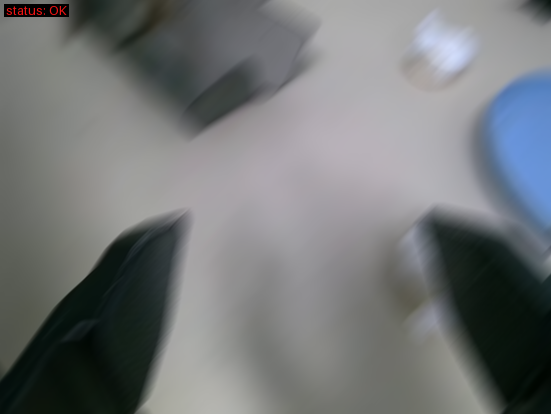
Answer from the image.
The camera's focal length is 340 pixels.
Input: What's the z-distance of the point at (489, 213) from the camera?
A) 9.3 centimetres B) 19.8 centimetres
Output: B
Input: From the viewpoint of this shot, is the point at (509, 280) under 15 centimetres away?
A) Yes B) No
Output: A
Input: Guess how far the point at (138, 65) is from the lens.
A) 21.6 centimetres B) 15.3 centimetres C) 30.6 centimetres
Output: A
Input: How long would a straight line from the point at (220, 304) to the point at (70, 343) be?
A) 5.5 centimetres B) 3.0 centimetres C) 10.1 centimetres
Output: C
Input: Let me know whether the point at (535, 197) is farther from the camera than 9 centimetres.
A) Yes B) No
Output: A
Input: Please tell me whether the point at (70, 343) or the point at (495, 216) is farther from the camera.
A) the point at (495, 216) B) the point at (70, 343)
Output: A
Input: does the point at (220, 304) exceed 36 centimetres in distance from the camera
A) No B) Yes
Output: A
